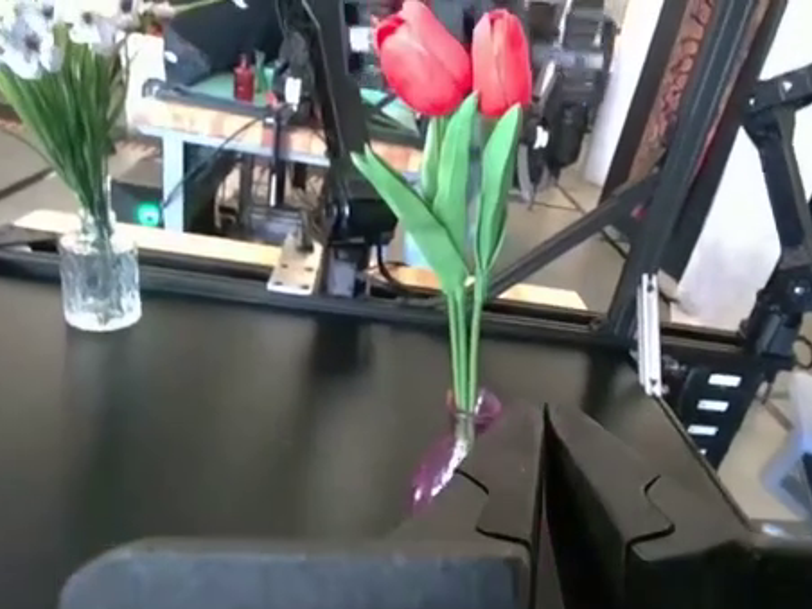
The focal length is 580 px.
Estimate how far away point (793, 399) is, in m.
1.066
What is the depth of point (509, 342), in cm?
72.8
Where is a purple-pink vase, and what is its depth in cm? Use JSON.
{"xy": [462, 424], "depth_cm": 38.4}
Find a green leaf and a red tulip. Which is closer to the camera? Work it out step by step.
Green leaf: at (423, 223), depth ≈ 30.3 cm
Red tulip: at (426, 65), depth ≈ 25.7 cm
Depths: 25.7 < 30.3
Closer: red tulip
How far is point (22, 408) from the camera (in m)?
0.443
